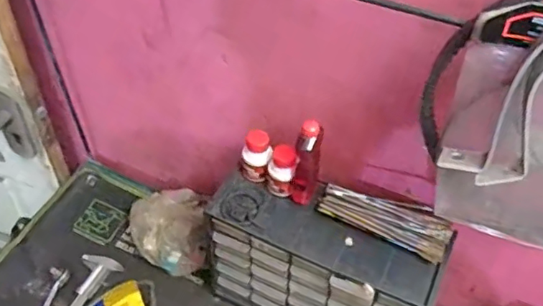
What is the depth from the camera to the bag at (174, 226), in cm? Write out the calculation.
Opposite edges: (175, 189), (175, 276)
Physical span across the view ≈ 13.9 cm
Apparent span = 276 - 189 = 87 px
Focal length ≈ 540 px
Distance from the camera = focal length * physical span / apparent span = 540 * 13.9 / 87 = 86.3 cm
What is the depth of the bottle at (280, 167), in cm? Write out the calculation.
Opposite edges: (287, 144), (274, 195)
Physical span across the view ≈ 6.8 cm
Apparent span = sqrt((287 - 274)^2 + (195 - 144)^2) = 53 px
Distance from the camera = focal length * physical span / apparent span = 540 * 6.8 / 53 = 69.3 cm
